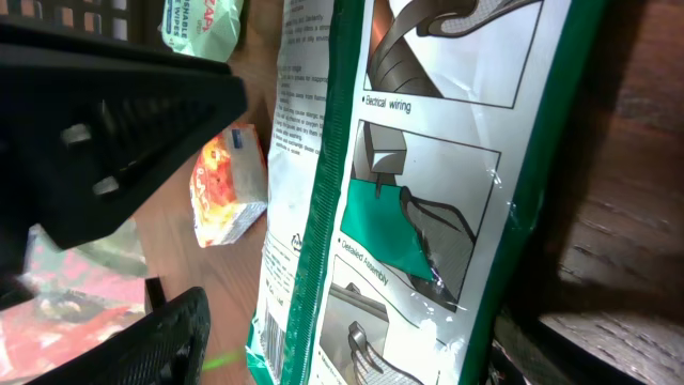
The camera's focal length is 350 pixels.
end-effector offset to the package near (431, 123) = right by 0.025 m, up by 0.049 m, forward by 0.020 m
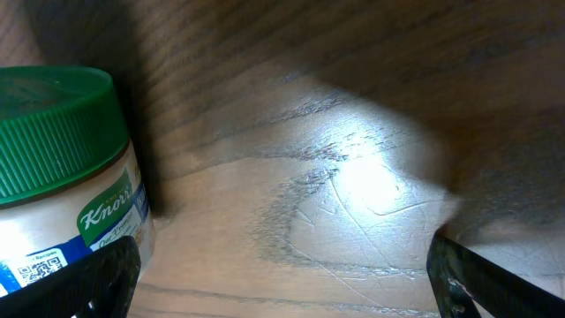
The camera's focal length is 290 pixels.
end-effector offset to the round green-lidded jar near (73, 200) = left by 0.061 m, up by 0.024 m, back by 0.000 m
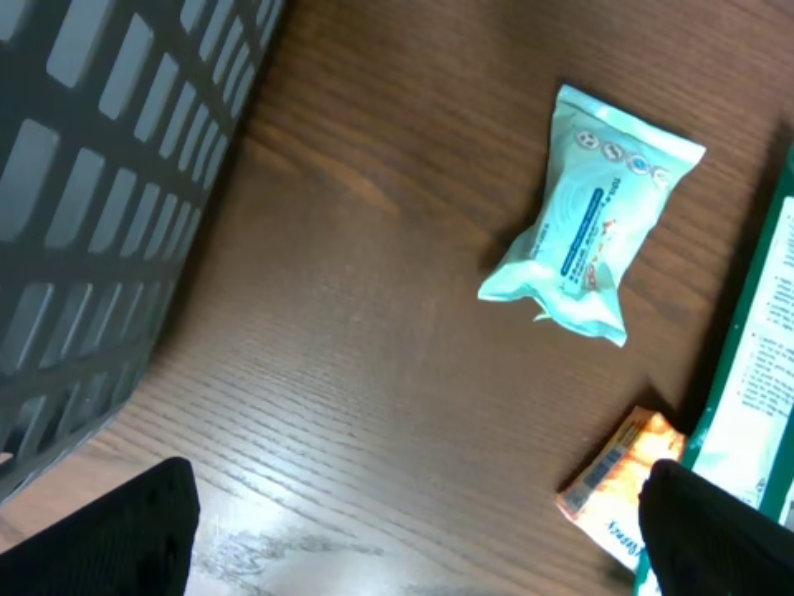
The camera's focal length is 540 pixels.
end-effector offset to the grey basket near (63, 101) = left by 0.076 m, up by 0.060 m, forward by 0.052 m
